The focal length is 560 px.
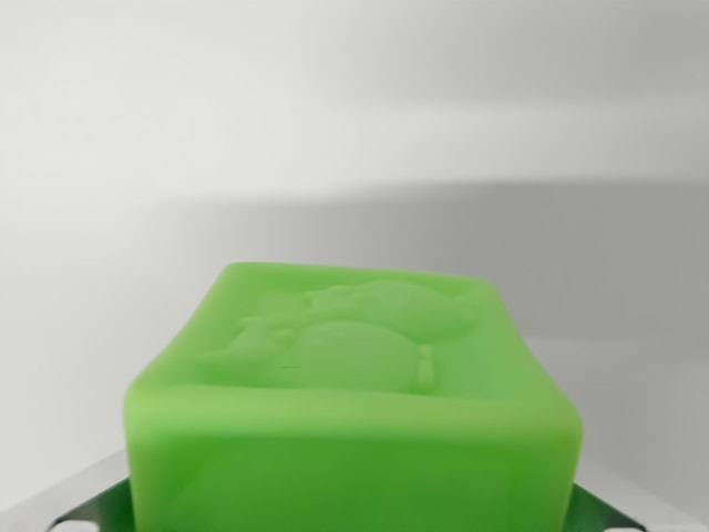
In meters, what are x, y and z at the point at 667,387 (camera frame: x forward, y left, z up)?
(0.211, -0.114, -0.045)

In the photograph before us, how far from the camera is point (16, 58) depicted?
179 mm

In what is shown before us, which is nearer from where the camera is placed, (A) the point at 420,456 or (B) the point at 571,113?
(A) the point at 420,456

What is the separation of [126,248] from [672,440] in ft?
0.709

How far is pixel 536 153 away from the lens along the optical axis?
18.6 centimetres

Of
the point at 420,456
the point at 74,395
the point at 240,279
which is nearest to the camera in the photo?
the point at 420,456

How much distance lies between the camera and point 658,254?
19.6 cm

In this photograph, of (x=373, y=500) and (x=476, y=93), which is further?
(x=476, y=93)

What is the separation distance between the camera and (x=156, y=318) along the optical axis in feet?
0.669

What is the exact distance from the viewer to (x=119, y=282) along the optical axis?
7.87 inches

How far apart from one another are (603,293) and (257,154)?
0.130 m

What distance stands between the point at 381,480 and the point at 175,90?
15.1 cm

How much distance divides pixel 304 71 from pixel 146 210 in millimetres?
71

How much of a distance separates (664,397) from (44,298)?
0.230 meters

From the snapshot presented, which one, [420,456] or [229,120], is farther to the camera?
[229,120]

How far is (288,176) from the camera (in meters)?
0.189

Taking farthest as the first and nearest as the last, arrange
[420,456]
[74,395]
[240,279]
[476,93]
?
[74,395] → [476,93] → [240,279] → [420,456]

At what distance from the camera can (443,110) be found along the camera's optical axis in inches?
7.17

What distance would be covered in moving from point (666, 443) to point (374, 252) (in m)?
0.137

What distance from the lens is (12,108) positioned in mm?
183

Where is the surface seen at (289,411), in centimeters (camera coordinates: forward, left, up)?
(7.0, 0.9, -1.8)

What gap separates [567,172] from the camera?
0.188 m

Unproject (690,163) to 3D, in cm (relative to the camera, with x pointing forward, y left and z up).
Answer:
(18.7, -10.8, 3.4)
